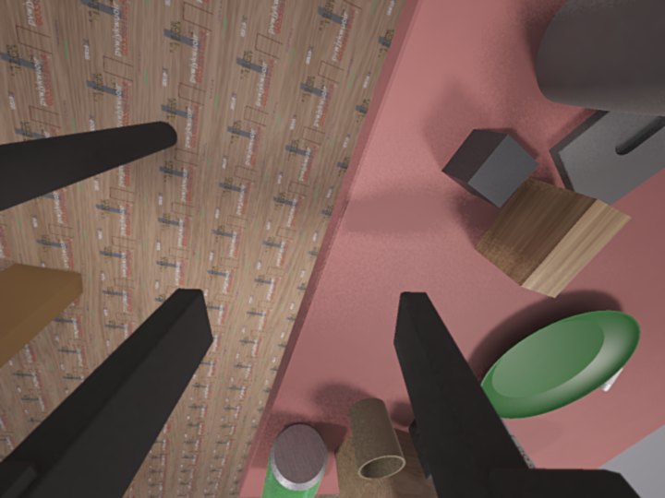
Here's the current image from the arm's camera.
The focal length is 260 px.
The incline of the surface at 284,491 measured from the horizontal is 28 deg.
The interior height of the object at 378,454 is 5 cm.
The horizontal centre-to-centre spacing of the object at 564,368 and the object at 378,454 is 23 cm.
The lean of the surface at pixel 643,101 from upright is 2 deg.
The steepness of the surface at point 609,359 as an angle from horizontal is 25 deg.
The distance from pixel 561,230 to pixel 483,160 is 7 cm.
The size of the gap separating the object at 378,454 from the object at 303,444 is 3 cm.
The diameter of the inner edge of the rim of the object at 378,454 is 5 cm.
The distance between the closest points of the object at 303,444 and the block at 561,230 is 28 cm.
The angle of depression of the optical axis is 60 deg.
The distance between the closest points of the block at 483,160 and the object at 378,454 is 26 cm.
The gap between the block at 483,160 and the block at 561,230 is 3 cm.
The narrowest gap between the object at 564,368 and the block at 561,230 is 10 cm.
